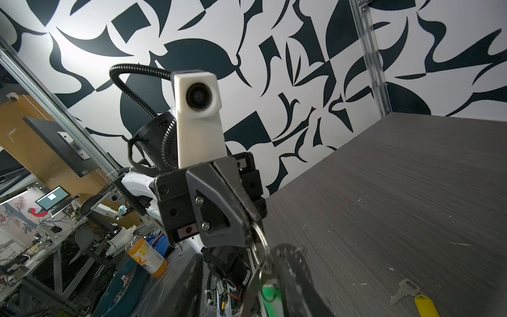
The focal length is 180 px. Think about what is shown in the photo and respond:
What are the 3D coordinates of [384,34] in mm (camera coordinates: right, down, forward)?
(493, -408, 613)

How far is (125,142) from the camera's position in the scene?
63.8 centimetres

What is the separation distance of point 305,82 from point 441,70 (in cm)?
38.0

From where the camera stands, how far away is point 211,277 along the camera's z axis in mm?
535

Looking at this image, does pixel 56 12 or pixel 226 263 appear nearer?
pixel 226 263

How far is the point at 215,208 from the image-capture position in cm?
14.8

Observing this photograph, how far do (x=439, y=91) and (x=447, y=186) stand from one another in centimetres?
34.6

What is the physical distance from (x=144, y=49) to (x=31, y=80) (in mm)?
342

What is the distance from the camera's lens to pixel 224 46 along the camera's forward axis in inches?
23.71

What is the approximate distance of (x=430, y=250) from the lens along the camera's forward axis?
0.325m

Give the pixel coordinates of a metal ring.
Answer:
[261, 244]

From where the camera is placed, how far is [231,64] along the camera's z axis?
62.3 centimetres

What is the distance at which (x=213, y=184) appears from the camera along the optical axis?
12.9 cm

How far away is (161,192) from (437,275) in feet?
1.469

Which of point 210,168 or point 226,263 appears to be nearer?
point 210,168

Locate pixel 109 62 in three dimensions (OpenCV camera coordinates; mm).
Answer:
(-421, -290, 563)

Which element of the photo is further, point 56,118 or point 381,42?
point 381,42

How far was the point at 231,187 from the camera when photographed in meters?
0.129

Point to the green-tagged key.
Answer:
(270, 293)
